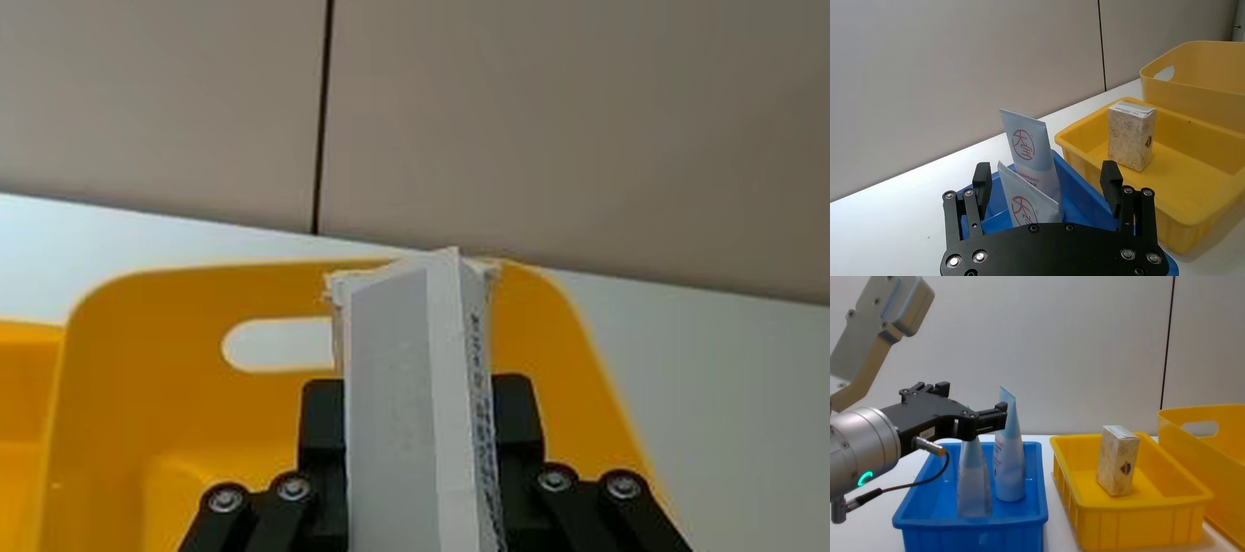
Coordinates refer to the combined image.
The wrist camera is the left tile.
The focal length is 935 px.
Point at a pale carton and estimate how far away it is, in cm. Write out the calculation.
Location: (413, 413)
Opposite edges: (343, 429), (491, 422)
Size in pixels = sqrt((491 - 343)^2 + (429 - 422)^2) = 148 px
True size ≈ 2.3 cm
Depth = focal length * true size / size in pixels = 935 * 2.3 / 148 = 14.5 cm
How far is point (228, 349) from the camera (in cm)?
48.7
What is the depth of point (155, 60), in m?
0.492
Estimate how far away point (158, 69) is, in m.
0.496
